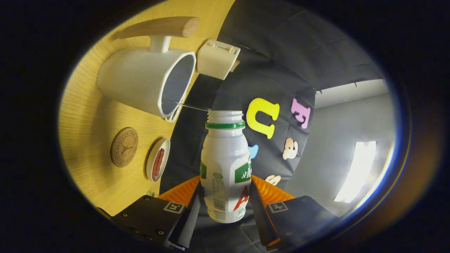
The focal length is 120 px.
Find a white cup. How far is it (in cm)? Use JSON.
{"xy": [144, 76], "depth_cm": 5.8}
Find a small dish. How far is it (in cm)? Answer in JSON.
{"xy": [161, 143], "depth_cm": 33.3}
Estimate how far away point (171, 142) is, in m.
0.723
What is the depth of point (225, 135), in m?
0.102
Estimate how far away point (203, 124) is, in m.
0.796
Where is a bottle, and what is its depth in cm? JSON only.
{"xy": [225, 163], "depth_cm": 9.8}
